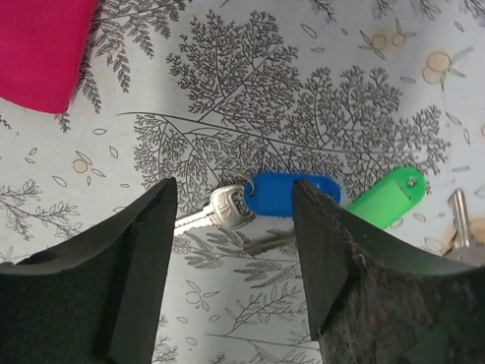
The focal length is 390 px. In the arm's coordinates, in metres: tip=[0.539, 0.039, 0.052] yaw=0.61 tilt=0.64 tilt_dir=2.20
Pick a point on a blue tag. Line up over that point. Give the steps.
Blue tag: pixel (271, 198)
Where the gripper would land: (237, 153)
Offset right in the picture ≈ 0.017 m
Offset up in the picture ≈ -0.021 m
Picture right, in the arm's axes = (cos(yaw), sin(yaw)) = (cos(0.61), sin(0.61)) = (0.820, 0.573)
Picture up, in the arm's axes = (-sin(yaw), cos(yaw)) = (-0.573, 0.820)
Move = offset right · picture right + offset up · picture up = 0.017 · (0.820, 0.573) + (-0.021) · (-0.573, 0.820) = (0.026, -0.007) m
Goal = tip + move = (0.539, 0.039) + (0.026, -0.007) = (0.565, 0.032) m
Distance to move = √(0.026² + (-0.007)²) = 0.027 m
Lined up before the move (within 0.02 m)? 0.027 ≥ 0.02, so no
